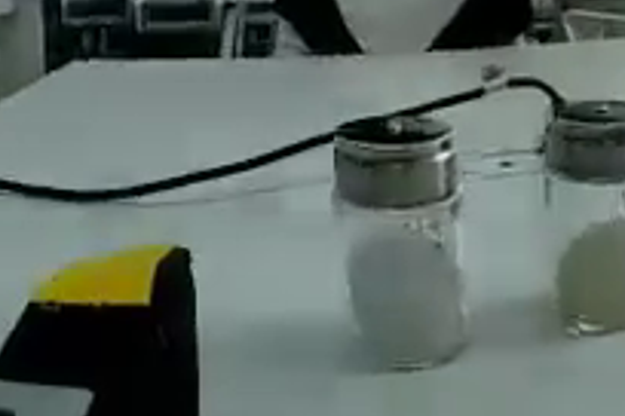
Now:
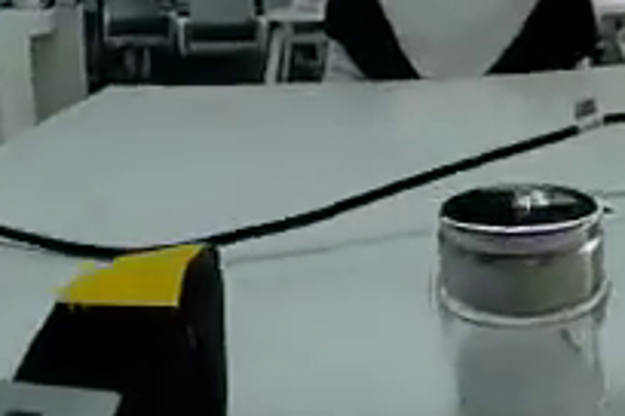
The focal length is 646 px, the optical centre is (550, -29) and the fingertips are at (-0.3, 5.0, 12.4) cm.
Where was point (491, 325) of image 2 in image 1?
[369, 217]
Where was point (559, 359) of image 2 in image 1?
[426, 255]
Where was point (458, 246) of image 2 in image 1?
[344, 153]
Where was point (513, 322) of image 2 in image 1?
[385, 213]
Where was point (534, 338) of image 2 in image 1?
[405, 233]
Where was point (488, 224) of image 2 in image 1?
[370, 142]
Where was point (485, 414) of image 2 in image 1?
[371, 302]
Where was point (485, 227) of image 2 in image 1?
[368, 144]
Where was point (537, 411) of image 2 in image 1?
[411, 300]
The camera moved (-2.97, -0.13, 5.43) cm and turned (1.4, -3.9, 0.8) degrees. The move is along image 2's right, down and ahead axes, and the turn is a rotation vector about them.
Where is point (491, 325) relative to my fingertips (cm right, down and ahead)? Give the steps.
Match in image 1: (369, 217)
Lens distortion: too large to triangulate
Depth by eye ~ 13.9 cm
Right of the camera ~ -1.4 cm
Down from the camera ~ 8.6 cm
Offset = (right, down, depth) - fingertips = (-1.4, 8.6, 13.9) - (-0.3, 5.0, 12.4) = (-1.1, 3.6, 1.5) cm
Between the fingers? no
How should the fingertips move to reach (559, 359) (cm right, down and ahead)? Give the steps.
Match in image 1: (426, 255)
Lens distortion: too large to triangulate
Depth by eye ~ 14.0 cm
Right of the camera ~ 0.2 cm
Down from the camera ~ 9.7 cm
Offset = (right, down, depth) - fingertips = (0.2, 9.7, 14.0) - (-0.3, 5.0, 12.4) = (0.5, 4.7, 1.6) cm
Between the fingers? no
